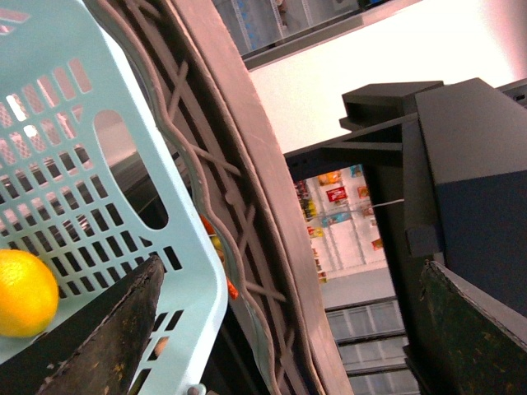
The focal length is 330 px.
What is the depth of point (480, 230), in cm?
26.9
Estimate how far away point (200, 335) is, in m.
0.237
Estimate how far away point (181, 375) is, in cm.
20.8
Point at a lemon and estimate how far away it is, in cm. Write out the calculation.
Position in the image: (25, 292)
Edge pixels: (29, 253), (29, 336)
Apparent size = 336 - 253 = 83 px
Physical size ≈ 7.0 cm
Distance from the camera = focal length * physical size / apparent size = 330 * 7.0 / 83 = 27.8 cm
